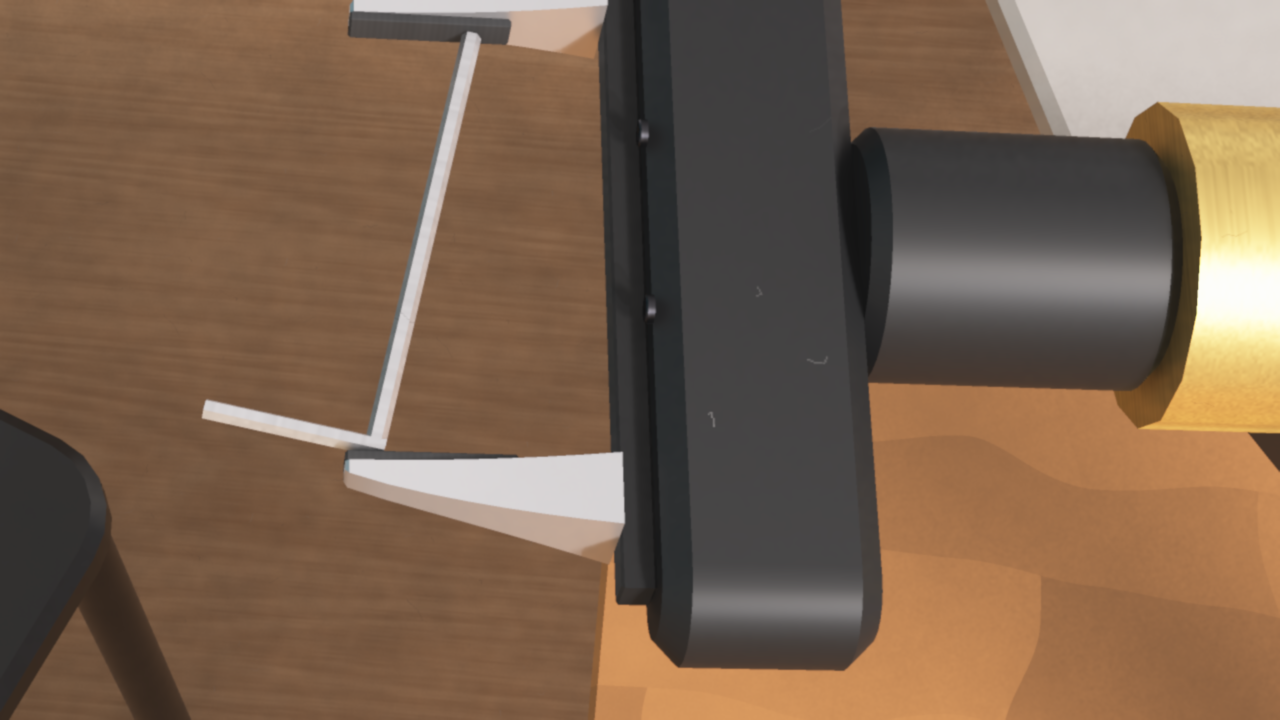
line length the hex key near [406, 297] to pixel [702, 38] (inches): 2.8
estimated depth of the hex key near [406, 297] (inches): 20.0
distance camera to pixel [702, 38] (inches): 20.7
pixel [1059, 430] camera distance (inches): 34.9
spatial distance pixel [910, 292] to pixel [634, 609] (inches): 14.5
pixel [842, 346] vs pixel [361, 335] nearer: pixel [842, 346]
pixel [910, 292] depth value (inches): 19.9
camera depth of pixel [965, 81] (inches): 76.1
